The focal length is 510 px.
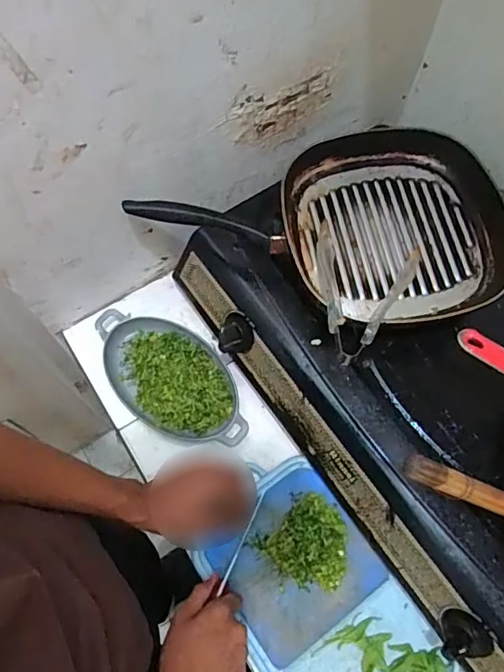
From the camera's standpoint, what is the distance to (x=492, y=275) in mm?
615

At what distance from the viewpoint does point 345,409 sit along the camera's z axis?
1.938ft

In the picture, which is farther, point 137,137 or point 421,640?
point 421,640

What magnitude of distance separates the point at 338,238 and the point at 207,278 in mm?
182

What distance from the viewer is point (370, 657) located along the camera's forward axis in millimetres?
589

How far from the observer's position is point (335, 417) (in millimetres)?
593

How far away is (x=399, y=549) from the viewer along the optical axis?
0.577 metres

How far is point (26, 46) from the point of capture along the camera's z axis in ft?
1.278

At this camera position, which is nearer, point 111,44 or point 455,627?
point 111,44

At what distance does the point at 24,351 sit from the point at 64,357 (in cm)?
7.2

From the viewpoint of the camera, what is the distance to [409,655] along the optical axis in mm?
593

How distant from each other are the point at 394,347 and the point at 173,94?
372 millimetres

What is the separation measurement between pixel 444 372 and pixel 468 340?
0.337 ft

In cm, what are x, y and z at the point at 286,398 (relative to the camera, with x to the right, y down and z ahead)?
(4.3, 7.8, 63.3)

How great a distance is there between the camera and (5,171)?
46.2cm

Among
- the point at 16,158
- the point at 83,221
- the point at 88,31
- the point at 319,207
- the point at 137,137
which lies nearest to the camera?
the point at 88,31

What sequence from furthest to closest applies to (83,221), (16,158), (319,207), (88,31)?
(319,207) > (83,221) > (16,158) > (88,31)

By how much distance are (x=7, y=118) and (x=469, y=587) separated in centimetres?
63.1

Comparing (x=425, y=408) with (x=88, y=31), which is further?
(x=425, y=408)

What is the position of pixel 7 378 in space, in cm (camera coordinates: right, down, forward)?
(-42.5, 7.3, 88.7)

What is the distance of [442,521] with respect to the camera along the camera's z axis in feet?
1.787

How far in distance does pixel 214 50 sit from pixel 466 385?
0.449 meters

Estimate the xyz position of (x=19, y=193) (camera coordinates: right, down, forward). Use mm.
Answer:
(-225, -138, 493)
